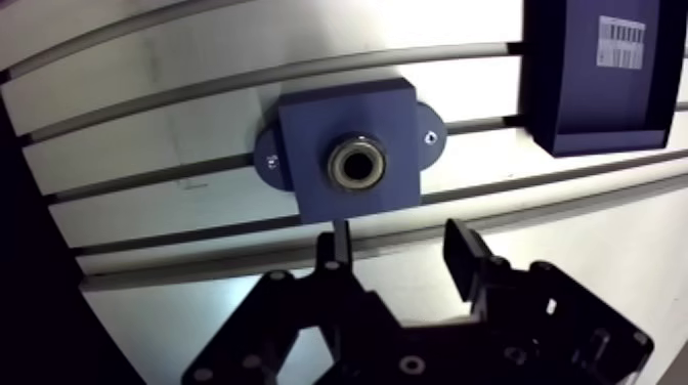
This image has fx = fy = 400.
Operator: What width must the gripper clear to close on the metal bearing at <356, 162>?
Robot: ~0.032 metres
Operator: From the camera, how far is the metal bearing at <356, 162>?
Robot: ~0.217 metres
